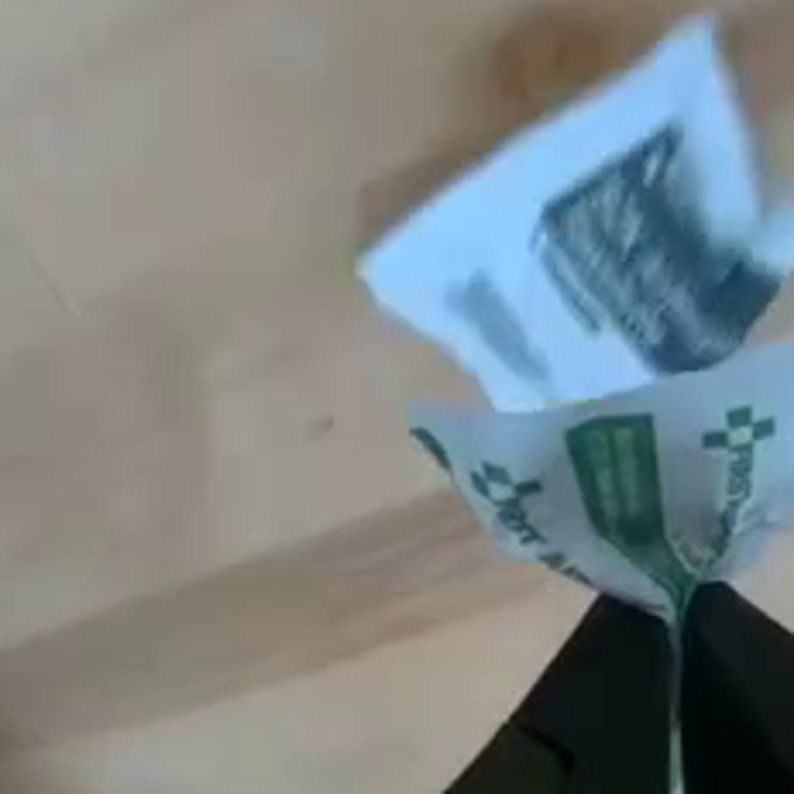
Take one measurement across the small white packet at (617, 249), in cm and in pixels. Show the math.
Physical span ≈ 4.8 cm
Edges: (459, 358), (753, 156)
Span in the image = √((753 − 459)² + (358 − 156)²) = 357 px
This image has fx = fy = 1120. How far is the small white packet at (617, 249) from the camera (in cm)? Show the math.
Depth = focal length × physical span / span in the image = 1120 × 4.8 / 357 = 15.1 cm
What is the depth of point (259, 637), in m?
0.183
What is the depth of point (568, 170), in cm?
13.3
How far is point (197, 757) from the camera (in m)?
0.197
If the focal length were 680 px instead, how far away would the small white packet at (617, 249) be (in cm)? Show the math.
Depth = focal length × physical span / span in the image = 680 × 4.8 / 357 = 9.1 cm
